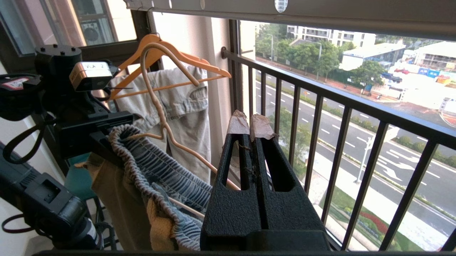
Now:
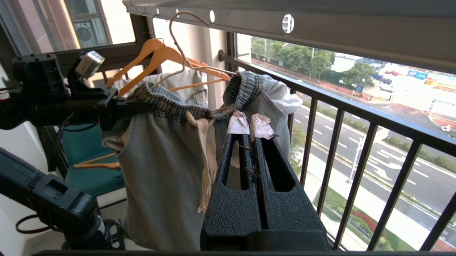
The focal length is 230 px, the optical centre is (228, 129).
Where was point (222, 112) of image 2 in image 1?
moved
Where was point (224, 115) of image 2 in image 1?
moved
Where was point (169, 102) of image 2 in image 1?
moved
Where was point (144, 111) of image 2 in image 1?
moved
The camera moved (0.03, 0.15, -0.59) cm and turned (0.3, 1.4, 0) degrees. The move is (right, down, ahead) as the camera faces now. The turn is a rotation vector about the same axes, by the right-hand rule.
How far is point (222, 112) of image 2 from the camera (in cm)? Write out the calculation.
In image 1: it moved, so can't triangulate
Depth by eye: about 47.6 cm
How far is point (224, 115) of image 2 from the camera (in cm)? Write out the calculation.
In image 1: it moved, so can't triangulate
Depth by eye: about 47.4 cm
